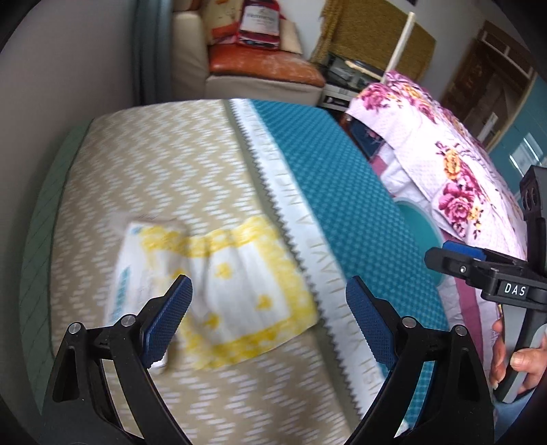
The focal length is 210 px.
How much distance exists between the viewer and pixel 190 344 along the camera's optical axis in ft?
0.500

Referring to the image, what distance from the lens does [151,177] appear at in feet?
0.791

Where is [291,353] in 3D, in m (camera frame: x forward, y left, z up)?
(0.170, -0.022, -0.123)

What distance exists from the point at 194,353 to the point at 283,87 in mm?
1157

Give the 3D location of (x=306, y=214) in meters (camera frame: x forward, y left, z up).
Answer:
(0.264, -0.050, 0.011)

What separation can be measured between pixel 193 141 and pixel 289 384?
1.100ft

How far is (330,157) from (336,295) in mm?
237

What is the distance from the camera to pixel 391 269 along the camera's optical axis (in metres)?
0.249

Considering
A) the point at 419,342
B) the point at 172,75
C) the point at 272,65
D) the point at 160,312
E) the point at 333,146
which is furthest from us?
the point at 272,65

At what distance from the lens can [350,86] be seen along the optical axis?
1.325m

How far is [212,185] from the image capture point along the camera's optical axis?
0.255 m

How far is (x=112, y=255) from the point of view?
0.178 meters

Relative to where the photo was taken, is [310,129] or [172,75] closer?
[310,129]

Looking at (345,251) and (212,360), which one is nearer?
(212,360)

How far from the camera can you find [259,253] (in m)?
0.212

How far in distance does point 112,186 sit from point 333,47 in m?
1.790

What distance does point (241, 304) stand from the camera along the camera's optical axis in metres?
0.186

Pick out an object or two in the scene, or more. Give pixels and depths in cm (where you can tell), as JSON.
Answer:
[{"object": "orange cushion", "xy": [267, 65], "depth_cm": 85.9}, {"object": "table cloth", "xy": [143, 170], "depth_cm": 24.2}, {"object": "floral blanket", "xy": [444, 147]}]
